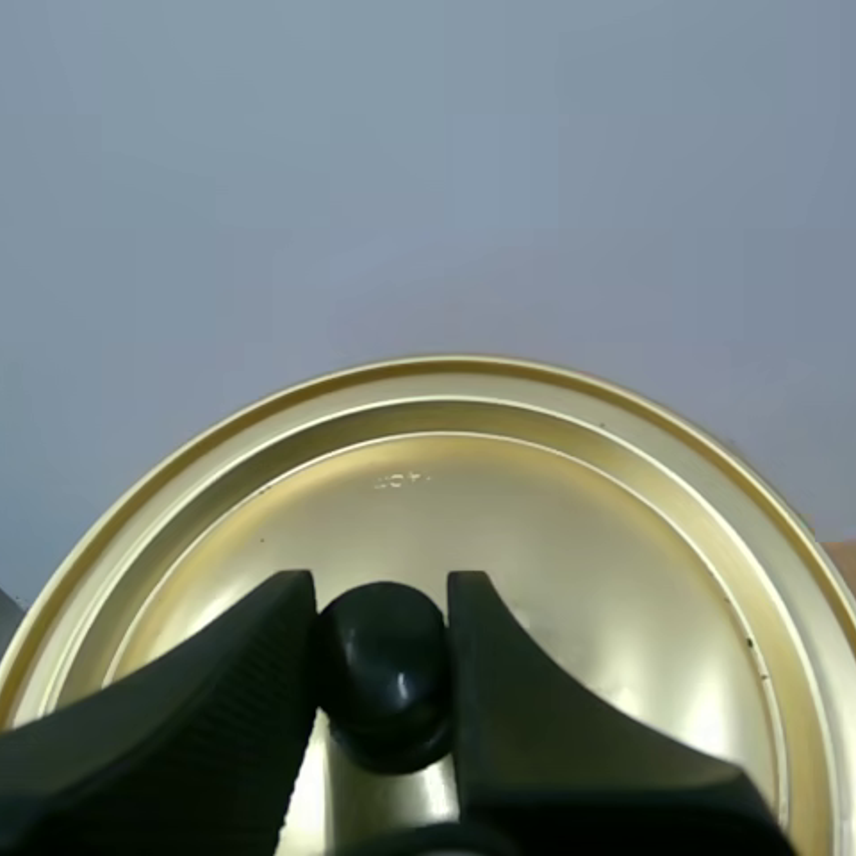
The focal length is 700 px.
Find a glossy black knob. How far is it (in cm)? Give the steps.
Position in the image: (382, 669)
Endpoints: (381, 584), (381, 771)
Apparent size = 771 − 584 = 187 px
Real size ≈ 2.9 cm
Depth = focal length × real size / apparent size = 700 × 2.9 / 187 = 10.9 cm
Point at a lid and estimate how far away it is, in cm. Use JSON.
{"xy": [648, 560], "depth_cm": 15.0}
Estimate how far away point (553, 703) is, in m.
0.071
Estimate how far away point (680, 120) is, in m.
0.217
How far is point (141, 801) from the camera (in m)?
0.062
